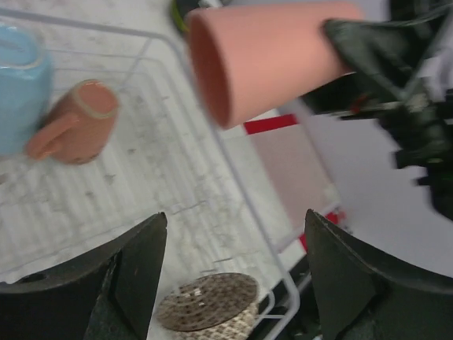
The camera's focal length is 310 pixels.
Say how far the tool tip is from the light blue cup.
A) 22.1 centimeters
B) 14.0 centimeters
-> A
